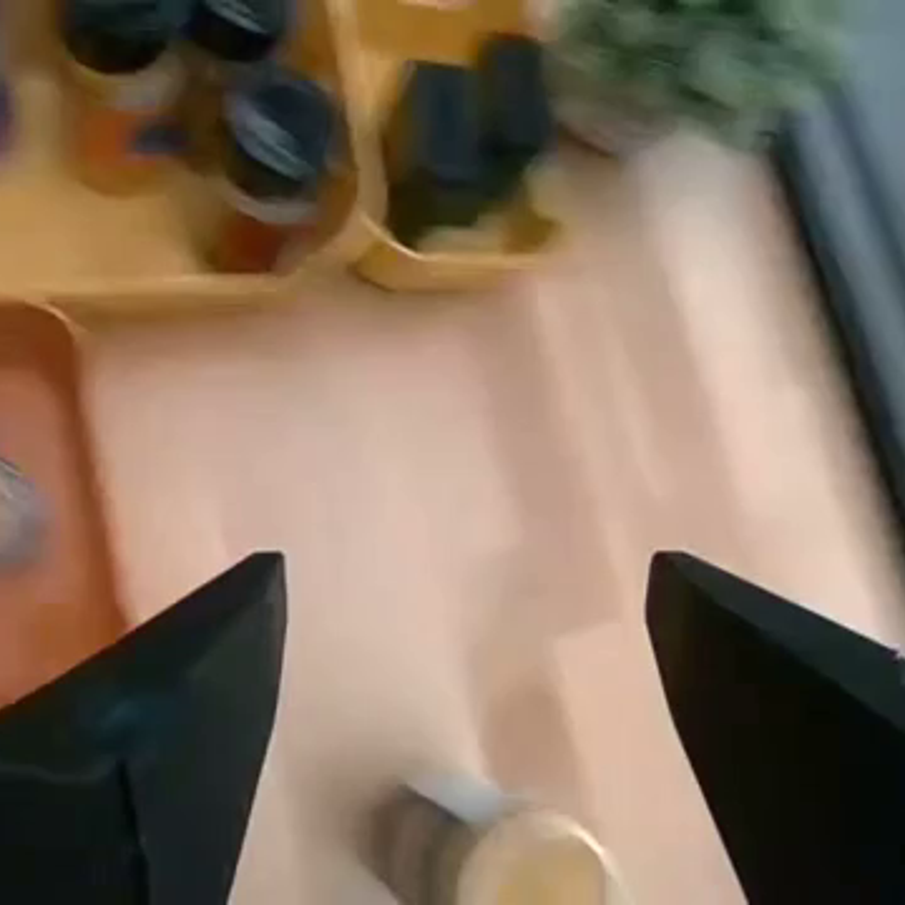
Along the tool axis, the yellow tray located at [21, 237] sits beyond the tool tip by 28.8 cm.
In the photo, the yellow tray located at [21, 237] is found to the left of the gripper.
